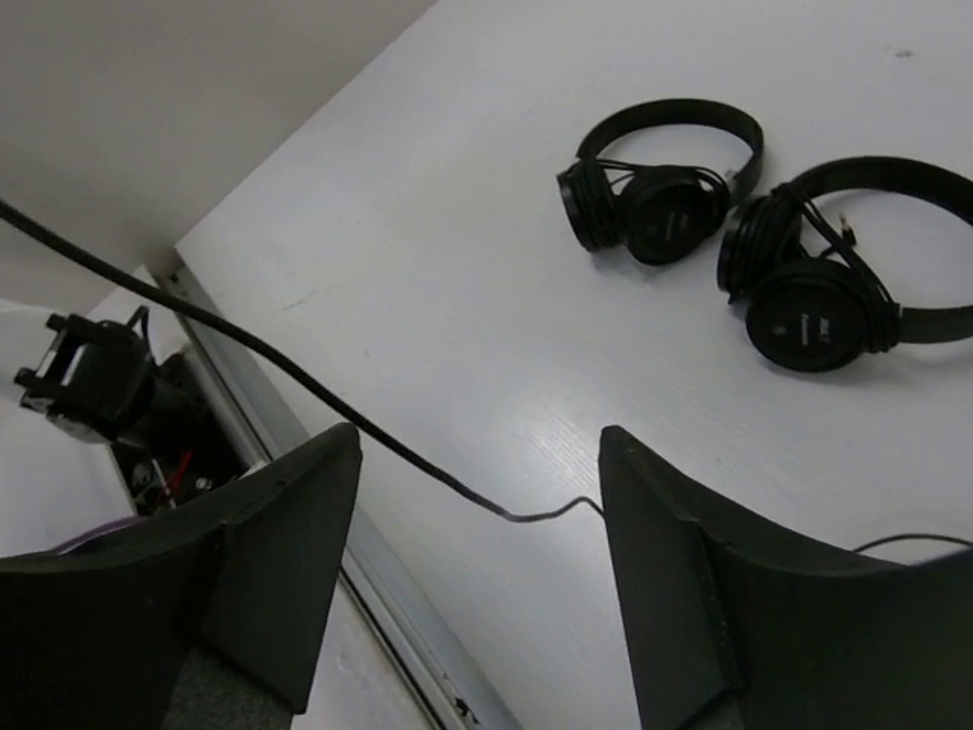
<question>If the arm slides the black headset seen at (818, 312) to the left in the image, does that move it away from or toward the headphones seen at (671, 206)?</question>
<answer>toward</answer>
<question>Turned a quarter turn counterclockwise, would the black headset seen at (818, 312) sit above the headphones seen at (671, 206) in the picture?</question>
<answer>yes</answer>
